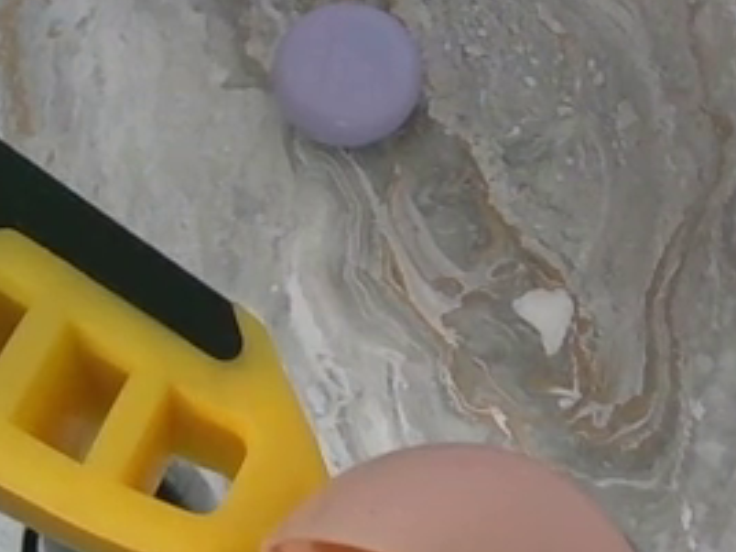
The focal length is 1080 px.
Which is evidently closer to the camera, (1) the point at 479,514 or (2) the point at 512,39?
(1) the point at 479,514

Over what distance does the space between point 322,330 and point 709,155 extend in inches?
5.69

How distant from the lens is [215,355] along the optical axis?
4.38 inches

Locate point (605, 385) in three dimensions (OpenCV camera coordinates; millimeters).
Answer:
(77, 36, 345)

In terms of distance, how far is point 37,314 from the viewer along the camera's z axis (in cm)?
10.6

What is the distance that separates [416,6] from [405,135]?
0.159 ft

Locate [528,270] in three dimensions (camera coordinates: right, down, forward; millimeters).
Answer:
(54, -2, 354)

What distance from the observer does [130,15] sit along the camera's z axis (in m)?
0.382

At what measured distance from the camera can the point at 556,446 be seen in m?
0.342

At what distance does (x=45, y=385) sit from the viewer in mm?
107

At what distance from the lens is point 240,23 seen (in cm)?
37.9

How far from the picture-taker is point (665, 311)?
348 mm

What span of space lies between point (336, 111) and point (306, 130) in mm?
13

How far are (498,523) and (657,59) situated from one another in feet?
0.998

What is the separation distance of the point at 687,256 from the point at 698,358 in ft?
0.112

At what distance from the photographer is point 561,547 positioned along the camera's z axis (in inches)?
3.71

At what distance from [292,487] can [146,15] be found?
0.302 m

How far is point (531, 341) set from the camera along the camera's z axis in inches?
13.76

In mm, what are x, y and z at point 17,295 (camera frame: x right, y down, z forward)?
(-33, 2, 107)
